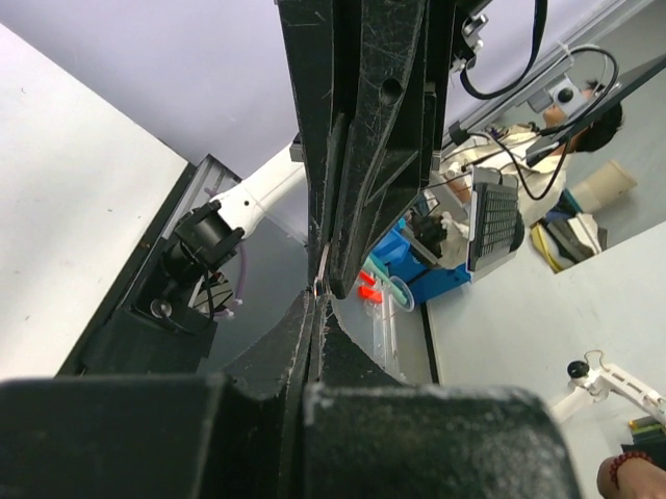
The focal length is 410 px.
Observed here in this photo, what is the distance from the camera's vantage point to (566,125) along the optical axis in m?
0.57

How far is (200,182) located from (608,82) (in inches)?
26.75

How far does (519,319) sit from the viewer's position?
2.43 m

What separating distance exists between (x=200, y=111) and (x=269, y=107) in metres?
0.13

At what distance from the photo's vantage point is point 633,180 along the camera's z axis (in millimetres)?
2554

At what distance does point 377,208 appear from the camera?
18.7cm

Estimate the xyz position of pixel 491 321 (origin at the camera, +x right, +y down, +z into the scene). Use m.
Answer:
(1.006, 0.423, 2.551)

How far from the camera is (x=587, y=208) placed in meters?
2.68

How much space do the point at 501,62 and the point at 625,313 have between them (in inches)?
75.74

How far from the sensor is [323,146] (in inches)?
6.18

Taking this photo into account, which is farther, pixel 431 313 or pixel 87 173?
pixel 431 313

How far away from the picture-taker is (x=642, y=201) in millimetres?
2547

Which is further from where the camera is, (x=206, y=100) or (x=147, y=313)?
(x=206, y=100)

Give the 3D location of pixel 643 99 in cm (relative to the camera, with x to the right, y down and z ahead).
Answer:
(228.7, -113.3, 295.7)

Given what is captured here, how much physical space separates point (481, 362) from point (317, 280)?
101.01 inches

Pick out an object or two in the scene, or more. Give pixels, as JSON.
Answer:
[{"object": "thin metal keyring", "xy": [315, 283]}]

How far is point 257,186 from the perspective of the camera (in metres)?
0.53

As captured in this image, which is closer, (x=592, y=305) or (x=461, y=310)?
(x=592, y=305)
